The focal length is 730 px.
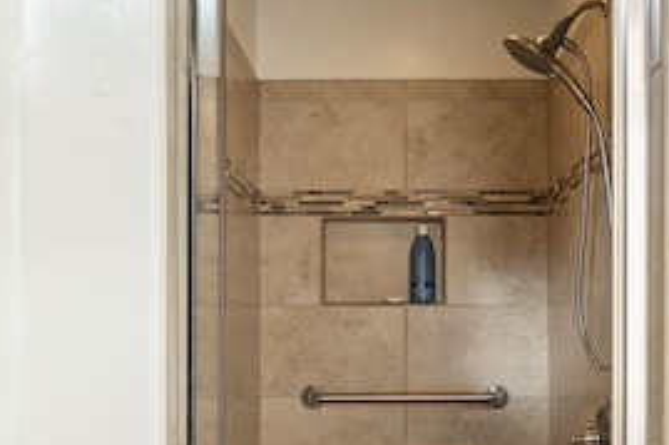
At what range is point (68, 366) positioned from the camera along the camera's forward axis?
0.98 meters

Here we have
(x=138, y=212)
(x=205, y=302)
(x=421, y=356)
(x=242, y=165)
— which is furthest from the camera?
(x=421, y=356)

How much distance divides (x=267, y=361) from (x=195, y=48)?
5.98 feet

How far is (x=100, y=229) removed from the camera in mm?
1005

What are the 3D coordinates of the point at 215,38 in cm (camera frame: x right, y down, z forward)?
(-16, -24, 107)

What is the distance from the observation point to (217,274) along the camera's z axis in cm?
107

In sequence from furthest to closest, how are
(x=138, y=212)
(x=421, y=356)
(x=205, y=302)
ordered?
(x=421, y=356) → (x=138, y=212) → (x=205, y=302)

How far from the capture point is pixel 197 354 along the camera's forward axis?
2.49 ft

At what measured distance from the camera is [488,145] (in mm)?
2639

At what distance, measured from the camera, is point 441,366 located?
8.34 ft

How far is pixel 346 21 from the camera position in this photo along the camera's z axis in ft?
9.05

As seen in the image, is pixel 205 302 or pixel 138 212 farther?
pixel 138 212

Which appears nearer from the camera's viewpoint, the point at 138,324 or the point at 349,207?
the point at 138,324

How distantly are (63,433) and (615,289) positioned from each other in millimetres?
790

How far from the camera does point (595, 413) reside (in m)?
1.84

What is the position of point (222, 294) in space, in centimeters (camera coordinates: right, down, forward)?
(-17, 12, 113)

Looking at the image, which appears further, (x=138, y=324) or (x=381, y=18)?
(x=381, y=18)

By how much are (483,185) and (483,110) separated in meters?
0.27

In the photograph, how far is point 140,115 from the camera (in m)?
1.02

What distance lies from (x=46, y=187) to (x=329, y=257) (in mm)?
1703

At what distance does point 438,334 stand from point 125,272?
173 centimetres

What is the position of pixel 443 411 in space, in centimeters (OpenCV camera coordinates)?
(40, 68, 252)

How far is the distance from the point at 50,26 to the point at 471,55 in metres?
1.89
